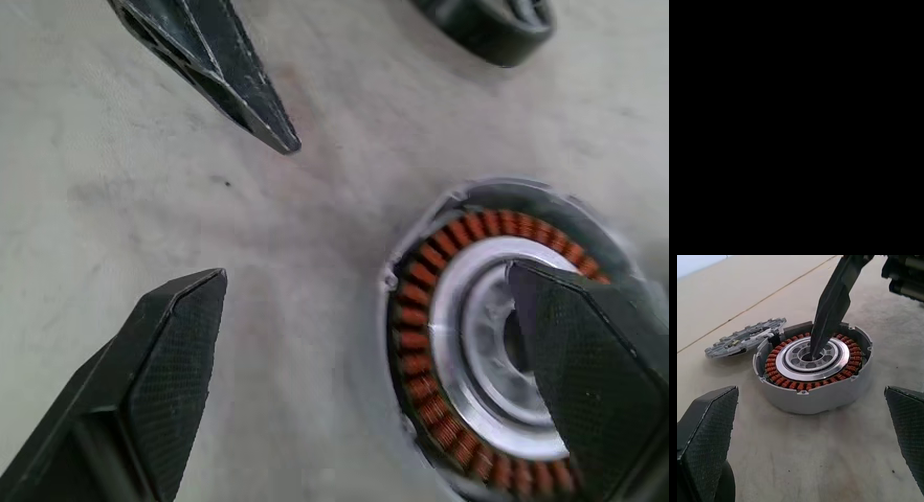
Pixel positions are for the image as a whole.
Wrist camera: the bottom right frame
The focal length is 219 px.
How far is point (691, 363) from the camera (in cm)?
23.4
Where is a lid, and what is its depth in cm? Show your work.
Pixel: (741, 339)
Edge pixels: (706, 356), (785, 323)
Apparent span = √((785 - 706)² + (356 - 323)²) = 86 px
Actual span ≈ 8.8 cm
Distance = focal length × actual span / apparent span = 219 × 8.8 / 86 = 22.4 cm
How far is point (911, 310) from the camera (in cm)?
23.1
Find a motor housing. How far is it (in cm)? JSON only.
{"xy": [813, 372], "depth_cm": 15.7}
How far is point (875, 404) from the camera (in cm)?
14.9
